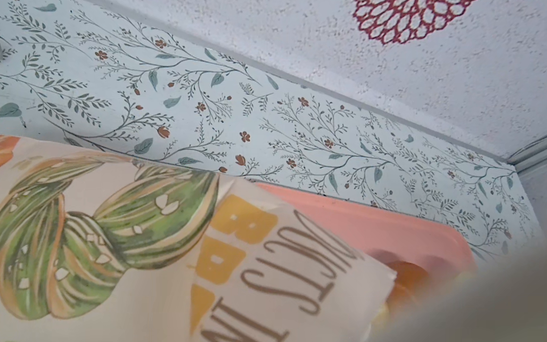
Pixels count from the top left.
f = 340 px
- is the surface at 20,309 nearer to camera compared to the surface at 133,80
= yes
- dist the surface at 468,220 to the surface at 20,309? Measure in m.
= 0.683
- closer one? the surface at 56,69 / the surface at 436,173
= surface at 56,69
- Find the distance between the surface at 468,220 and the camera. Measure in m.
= 0.655
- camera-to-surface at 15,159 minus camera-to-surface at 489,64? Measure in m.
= -0.541
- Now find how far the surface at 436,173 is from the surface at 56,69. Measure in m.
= 0.617
